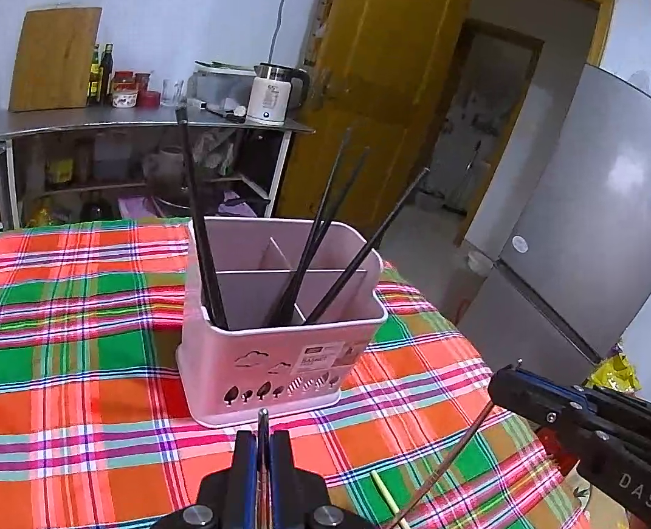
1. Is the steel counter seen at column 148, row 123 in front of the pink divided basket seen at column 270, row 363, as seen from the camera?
no
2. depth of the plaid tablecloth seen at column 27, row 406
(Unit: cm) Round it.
Close to 22 centimeters.
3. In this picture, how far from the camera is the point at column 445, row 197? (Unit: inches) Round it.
155 inches or so.
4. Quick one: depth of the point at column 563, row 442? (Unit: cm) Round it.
Approximately 13 centimeters.
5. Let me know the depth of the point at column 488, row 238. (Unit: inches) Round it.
Somewhere near 116 inches.
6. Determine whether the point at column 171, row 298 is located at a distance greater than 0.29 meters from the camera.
yes
